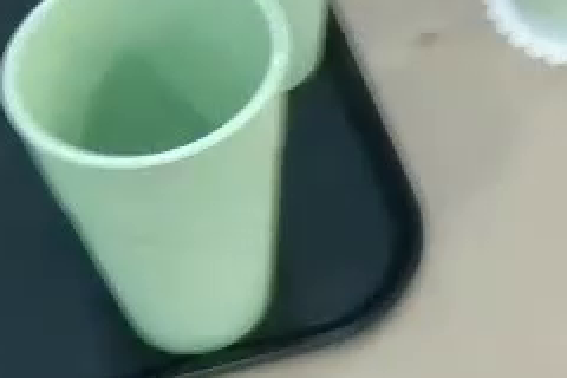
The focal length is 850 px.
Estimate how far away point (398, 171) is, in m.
0.392
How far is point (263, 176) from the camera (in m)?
0.274
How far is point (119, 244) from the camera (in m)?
0.283
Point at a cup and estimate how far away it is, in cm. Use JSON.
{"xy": [142, 72], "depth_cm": 31.1}
